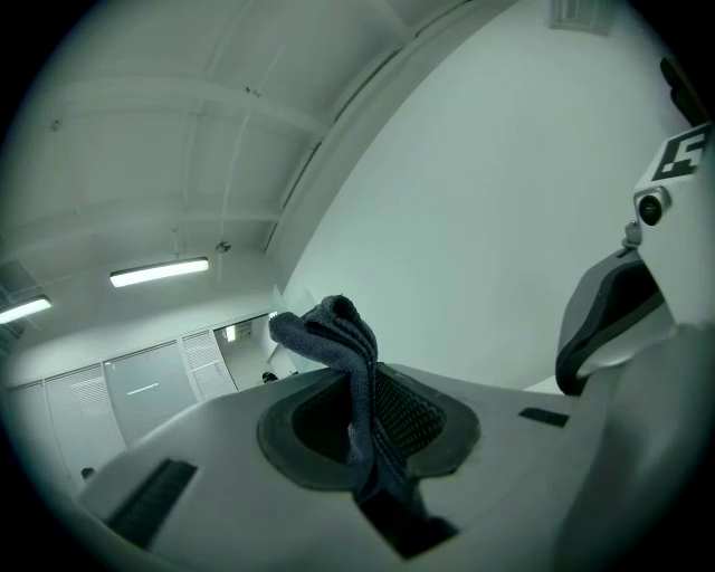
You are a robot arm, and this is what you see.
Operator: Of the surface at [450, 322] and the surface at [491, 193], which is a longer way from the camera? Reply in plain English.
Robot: The farther one is the surface at [450, 322].
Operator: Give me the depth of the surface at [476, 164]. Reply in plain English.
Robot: I'd say 83.8 centimetres.
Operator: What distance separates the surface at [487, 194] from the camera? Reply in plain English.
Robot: Roughly 84.8 centimetres.
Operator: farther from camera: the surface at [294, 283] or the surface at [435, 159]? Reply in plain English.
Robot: Looks like the surface at [294, 283].
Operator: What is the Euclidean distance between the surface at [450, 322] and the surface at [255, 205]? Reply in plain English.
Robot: That's roughly 282.0 centimetres.
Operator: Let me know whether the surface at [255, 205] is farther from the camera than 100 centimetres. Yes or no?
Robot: yes
